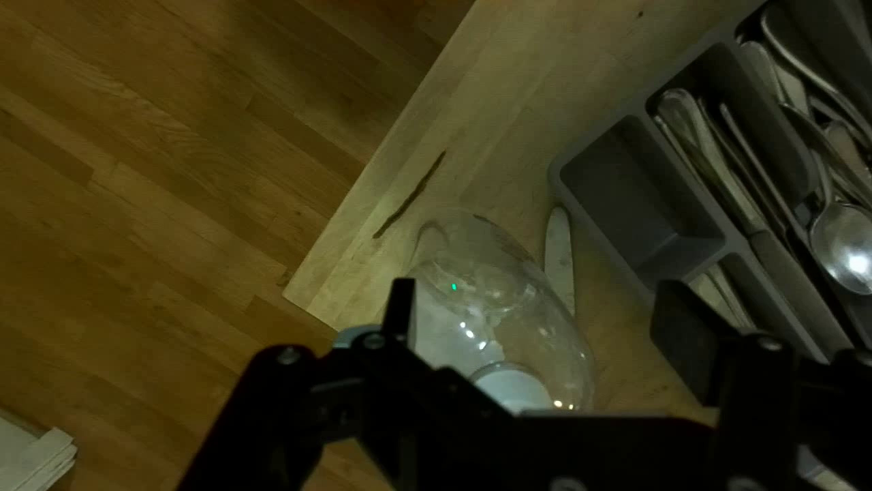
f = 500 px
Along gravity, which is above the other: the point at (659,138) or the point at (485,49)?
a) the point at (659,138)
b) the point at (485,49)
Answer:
a
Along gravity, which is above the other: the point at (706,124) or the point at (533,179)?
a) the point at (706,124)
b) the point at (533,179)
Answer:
a
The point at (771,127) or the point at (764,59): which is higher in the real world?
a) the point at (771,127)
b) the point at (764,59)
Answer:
a
